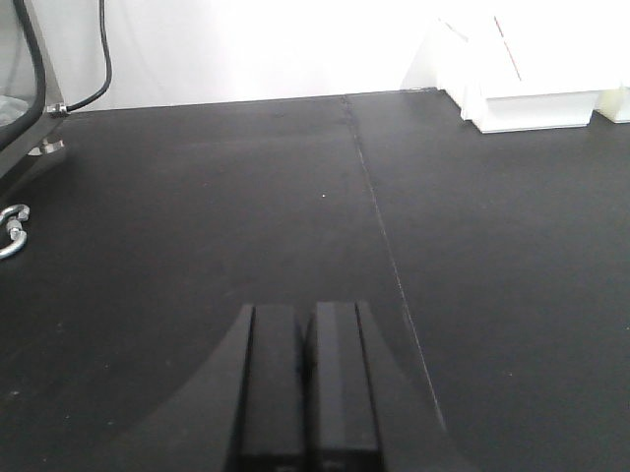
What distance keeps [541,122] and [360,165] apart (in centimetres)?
23.4

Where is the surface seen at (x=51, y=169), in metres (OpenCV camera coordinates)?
(-0.309, -0.054, 0.598)

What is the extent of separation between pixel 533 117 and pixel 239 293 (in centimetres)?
42.7

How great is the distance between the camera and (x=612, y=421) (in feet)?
0.862

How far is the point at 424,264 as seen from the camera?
1.280 feet

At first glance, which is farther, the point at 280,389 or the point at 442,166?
the point at 442,166

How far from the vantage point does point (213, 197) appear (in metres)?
0.513

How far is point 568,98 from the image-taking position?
571 mm

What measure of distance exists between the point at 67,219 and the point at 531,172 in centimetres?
47.8

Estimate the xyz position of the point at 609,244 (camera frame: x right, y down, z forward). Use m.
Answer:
(0.249, 0.025, 0.397)

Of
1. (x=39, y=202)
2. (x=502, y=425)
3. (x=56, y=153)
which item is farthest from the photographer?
(x=56, y=153)

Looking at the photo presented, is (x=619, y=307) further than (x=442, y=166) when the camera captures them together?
No

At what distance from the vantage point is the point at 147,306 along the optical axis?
36.8 centimetres

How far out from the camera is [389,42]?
75.1cm

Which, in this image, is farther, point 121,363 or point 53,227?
point 53,227

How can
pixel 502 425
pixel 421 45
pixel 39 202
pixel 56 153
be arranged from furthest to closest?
pixel 421 45
pixel 56 153
pixel 39 202
pixel 502 425

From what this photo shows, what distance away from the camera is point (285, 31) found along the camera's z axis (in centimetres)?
73.7

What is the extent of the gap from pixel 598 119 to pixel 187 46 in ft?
1.900

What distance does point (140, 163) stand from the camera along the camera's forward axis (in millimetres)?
600

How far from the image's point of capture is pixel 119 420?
0.282 metres

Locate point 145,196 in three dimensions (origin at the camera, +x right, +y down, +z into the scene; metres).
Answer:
(-0.171, -0.019, 0.523)

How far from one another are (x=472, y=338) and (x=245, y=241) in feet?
0.685

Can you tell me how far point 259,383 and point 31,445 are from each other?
0.255 meters
